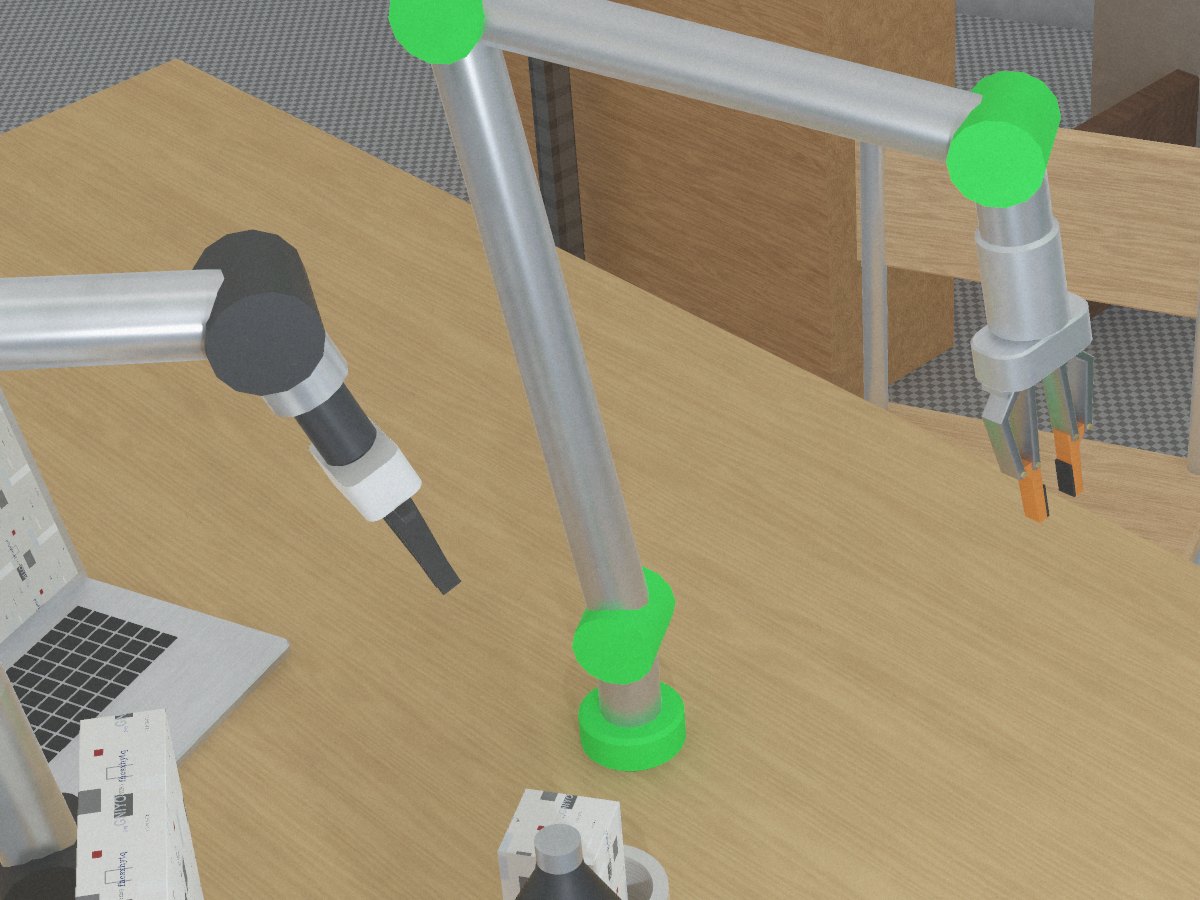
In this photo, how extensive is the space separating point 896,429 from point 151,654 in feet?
2.43

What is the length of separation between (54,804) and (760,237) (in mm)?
2108

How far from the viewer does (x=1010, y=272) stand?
193.7 cm

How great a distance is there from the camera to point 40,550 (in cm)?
250.4

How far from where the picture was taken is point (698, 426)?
8.876ft

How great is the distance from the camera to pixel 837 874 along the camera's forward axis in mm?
2181

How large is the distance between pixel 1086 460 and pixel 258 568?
1034 millimetres

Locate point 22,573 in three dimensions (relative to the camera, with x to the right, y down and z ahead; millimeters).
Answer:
(-513, 110, 2485)

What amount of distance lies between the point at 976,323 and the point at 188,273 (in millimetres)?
2504

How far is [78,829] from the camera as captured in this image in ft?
6.01

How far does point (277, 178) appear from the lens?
317.5 cm

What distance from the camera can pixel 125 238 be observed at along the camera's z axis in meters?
3.08

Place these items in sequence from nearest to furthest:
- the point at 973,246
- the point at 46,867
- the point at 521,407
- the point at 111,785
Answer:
the point at 111,785, the point at 46,867, the point at 521,407, the point at 973,246

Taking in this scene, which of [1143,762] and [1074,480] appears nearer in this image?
[1074,480]

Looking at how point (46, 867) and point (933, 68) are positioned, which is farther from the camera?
point (933, 68)

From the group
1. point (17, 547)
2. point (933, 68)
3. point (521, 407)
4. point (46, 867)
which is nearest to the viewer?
point (46, 867)

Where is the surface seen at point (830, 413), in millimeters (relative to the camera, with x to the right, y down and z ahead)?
(223, -35, 2708)

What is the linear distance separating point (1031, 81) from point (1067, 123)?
2.88 metres

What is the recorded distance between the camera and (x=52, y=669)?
8.012ft

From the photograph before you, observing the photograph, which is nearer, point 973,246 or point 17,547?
point 17,547

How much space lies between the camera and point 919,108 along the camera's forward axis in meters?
1.90

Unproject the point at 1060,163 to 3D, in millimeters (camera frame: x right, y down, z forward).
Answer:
(488, -304, 2968)

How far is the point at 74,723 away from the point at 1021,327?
2.979 ft
